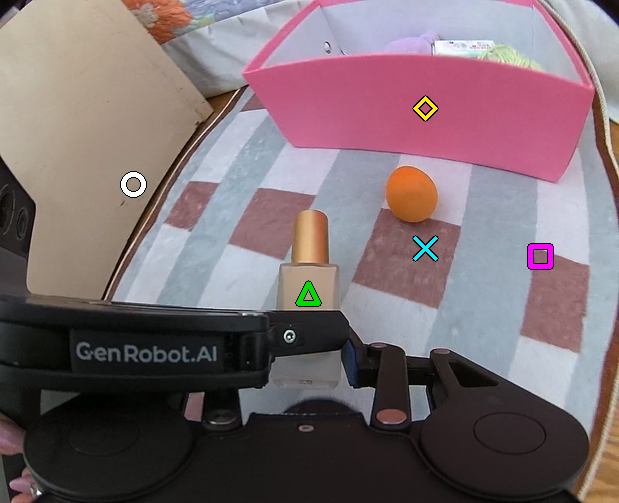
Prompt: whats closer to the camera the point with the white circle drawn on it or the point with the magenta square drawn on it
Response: the point with the magenta square drawn on it

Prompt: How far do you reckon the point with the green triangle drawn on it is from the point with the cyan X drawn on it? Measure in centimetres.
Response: approximately 11.3 centimeters

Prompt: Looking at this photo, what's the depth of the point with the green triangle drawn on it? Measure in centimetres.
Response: approximately 13.6 centimeters

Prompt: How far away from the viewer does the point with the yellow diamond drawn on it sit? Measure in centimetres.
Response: approximately 18.0 centimeters

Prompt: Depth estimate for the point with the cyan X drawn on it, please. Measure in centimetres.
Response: approximately 20.1 centimeters

